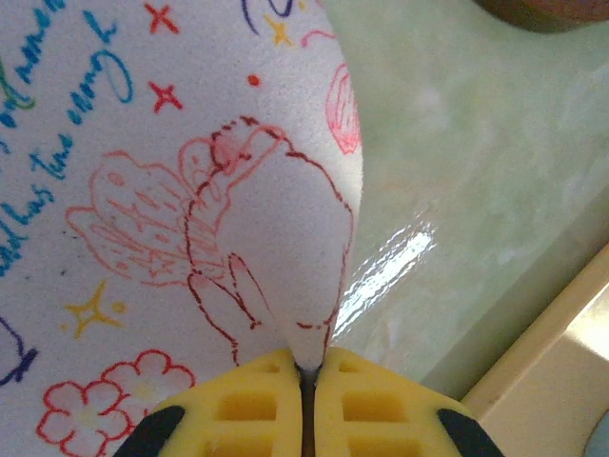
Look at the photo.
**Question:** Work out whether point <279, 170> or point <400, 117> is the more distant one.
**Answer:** point <400, 117>

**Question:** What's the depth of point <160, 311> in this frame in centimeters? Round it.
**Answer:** 9

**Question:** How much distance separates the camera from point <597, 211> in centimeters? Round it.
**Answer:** 14

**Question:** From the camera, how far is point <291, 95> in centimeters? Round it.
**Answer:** 7

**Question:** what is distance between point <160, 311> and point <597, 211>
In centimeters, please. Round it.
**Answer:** 16

